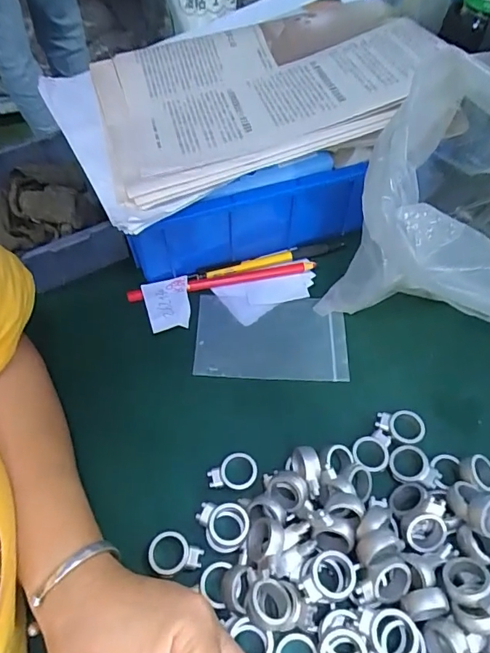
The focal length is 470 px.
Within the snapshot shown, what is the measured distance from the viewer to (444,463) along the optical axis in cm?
32.9

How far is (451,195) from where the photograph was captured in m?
0.406

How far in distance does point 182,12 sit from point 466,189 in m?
2.432

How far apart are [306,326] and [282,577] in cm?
19.5

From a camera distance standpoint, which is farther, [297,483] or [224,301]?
[224,301]

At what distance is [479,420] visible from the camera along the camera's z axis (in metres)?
0.353

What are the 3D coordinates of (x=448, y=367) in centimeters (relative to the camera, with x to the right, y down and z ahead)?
(16.3, 3.3, 37.5)

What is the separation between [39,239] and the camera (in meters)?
0.394

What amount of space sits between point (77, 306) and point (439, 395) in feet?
1.024

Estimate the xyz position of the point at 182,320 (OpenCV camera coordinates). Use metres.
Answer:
(-0.053, -0.005, 0.396)

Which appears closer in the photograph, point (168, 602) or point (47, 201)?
point (168, 602)

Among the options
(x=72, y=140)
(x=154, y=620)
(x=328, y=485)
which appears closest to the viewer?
(x=154, y=620)

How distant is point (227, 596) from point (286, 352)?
18.3 cm

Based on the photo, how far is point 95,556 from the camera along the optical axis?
0.245 m

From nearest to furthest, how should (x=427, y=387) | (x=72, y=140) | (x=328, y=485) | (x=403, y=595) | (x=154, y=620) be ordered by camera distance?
(x=154, y=620) < (x=403, y=595) < (x=328, y=485) < (x=427, y=387) < (x=72, y=140)

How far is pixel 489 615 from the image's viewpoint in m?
0.253

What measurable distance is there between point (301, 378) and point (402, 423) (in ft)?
0.272

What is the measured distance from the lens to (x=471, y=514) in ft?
0.945

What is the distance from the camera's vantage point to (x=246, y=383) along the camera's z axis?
1.225 ft

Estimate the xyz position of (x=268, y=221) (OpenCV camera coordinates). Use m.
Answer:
(0.022, -0.102, 0.455)

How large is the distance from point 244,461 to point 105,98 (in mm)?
362

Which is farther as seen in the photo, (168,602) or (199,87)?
(199,87)

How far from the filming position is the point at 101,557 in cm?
24.6
